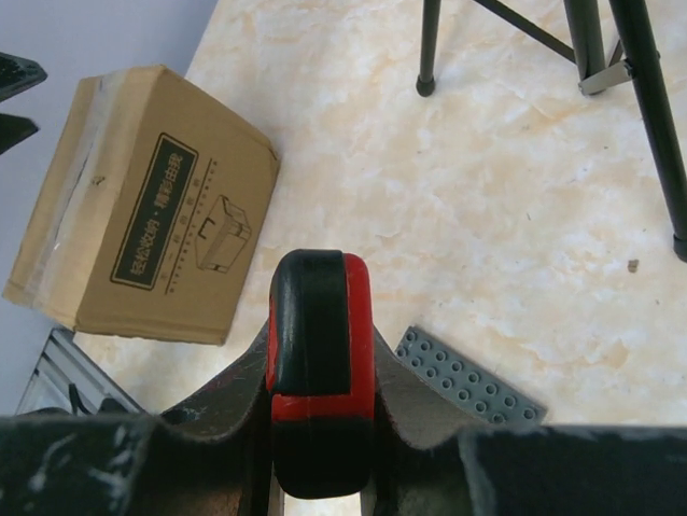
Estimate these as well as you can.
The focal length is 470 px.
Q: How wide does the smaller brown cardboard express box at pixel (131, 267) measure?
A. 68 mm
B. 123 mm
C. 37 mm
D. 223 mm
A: D
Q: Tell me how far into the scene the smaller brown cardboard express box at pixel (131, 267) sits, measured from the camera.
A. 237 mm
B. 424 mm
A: B
